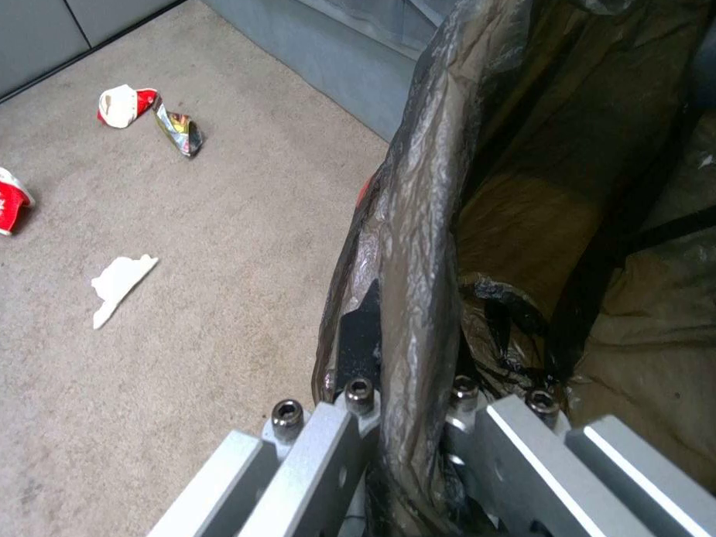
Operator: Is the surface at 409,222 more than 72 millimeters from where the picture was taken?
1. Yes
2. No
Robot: 1
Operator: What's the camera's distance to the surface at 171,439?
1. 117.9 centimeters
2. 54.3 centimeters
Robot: 2
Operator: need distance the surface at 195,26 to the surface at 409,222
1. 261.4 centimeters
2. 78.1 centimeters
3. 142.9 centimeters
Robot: 3
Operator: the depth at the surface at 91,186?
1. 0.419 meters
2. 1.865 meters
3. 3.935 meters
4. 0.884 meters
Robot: 4
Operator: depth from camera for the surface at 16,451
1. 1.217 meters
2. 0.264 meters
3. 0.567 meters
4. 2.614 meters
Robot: 3
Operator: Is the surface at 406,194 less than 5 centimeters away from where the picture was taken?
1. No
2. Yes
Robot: 1
